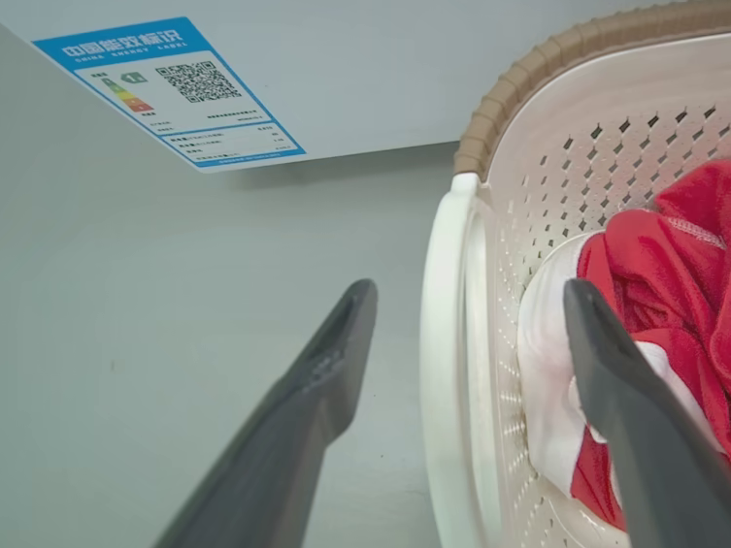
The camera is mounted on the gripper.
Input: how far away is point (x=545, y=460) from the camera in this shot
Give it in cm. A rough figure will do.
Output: It's 19 centimetres away.
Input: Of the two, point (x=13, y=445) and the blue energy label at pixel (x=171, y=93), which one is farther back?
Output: Point (x=13, y=445) is further away.
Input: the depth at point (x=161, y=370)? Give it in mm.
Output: Roughly 316 millimetres from the viewpoint.
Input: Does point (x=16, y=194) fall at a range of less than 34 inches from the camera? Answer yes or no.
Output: Yes.
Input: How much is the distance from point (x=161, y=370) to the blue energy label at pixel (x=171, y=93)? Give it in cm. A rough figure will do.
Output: Approximately 16 centimetres.
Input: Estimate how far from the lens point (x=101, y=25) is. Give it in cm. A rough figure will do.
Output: Around 21 centimetres.
